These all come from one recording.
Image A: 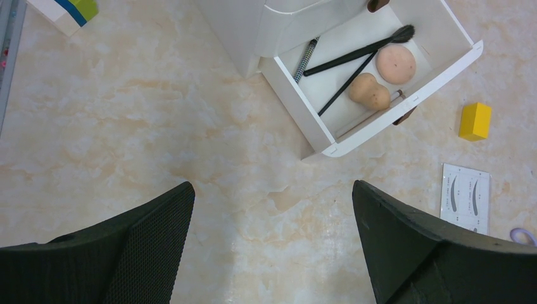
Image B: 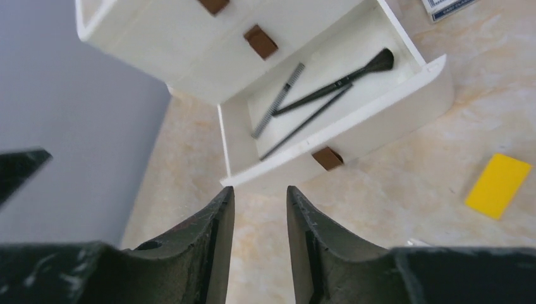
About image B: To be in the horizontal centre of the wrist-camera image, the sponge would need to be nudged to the left.
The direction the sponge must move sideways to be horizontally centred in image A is left.
